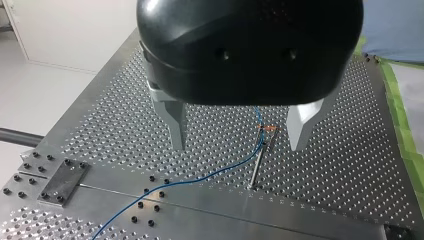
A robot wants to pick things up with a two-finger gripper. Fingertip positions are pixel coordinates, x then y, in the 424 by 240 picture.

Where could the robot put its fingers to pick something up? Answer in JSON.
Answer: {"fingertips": [[255, 144], [280, 141]]}

